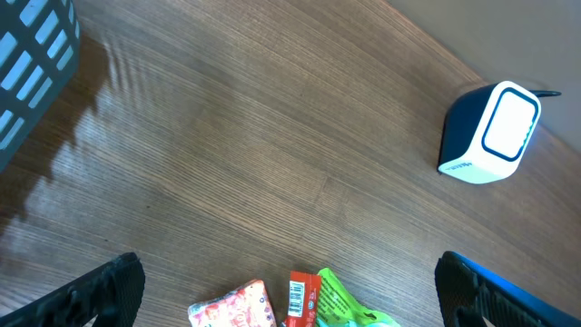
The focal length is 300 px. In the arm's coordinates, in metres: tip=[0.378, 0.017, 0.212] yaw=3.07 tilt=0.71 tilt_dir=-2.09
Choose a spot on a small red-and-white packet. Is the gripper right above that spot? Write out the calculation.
Small red-and-white packet: at (305, 282)
Going straight down, the gripper lands at: (215, 230)
Offset right in the image ≈ 0.092 m
Offset up in the image ≈ -0.053 m
Image right, in the arm's axes = (cos(yaw), sin(yaw)) = (cos(3.07), sin(3.07)) = (-0.997, 0.072)
Image up, in the arm's axes = (-sin(yaw), cos(yaw)) = (-0.072, -0.997)
Move = offset right · image right + offset up · image up = 0.092 · (-0.997, 0.072) + (-0.053) · (-0.072, -0.997) = (-0.088, 0.059) m
New position = tip + move = (0.378, 0.017) + (-0.088, 0.059) = (0.290, 0.076) m
Length of the move = √((-0.088)² + 0.059²) = 0.106 m
Lined up (within 0.02 m)? 0.106 ≥ 0.02, so no
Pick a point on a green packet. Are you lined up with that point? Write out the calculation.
Green packet: at (341, 312)
Going straight down, the gripper lands at: (215, 230)
Offset right in the image ≈ 0.135 m
Offset up in the image ≈ -0.088 m
Image right, in the arm's axes = (cos(yaw), sin(yaw)) = (cos(3.07), sin(3.07)) = (-0.997, 0.072)
Image up, in the arm's axes = (-sin(yaw), cos(yaw)) = (-0.072, -0.997)
Move = offset right · image right + offset up · image up = 0.135 · (-0.997, 0.072) + (-0.088) · (-0.072, -0.997) = (-0.128, 0.097) m
New position = tip + move = (0.378, 0.017) + (-0.128, 0.097) = (0.250, 0.114) m
Length of the move = √((-0.128)² + 0.097²) = 0.161 m
Lined up (within 0.02 m)? 0.161 ≥ 0.02, so no
